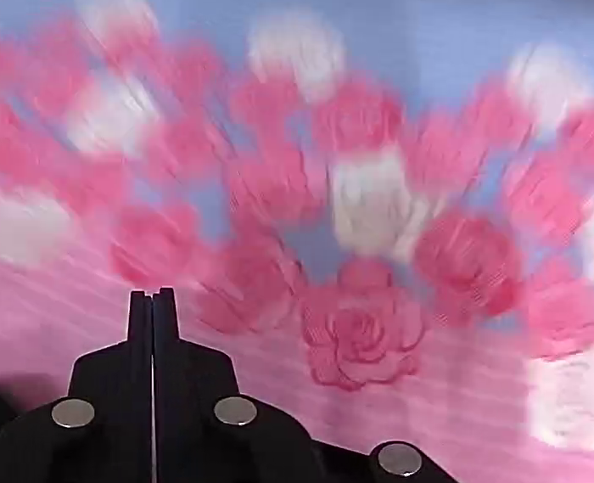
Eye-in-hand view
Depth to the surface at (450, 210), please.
~6 inches
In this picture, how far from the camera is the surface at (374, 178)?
~6 inches
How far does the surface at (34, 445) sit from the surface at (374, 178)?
~5 inches
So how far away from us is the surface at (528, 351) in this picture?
~5 inches
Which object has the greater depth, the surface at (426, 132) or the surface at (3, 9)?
the surface at (3, 9)
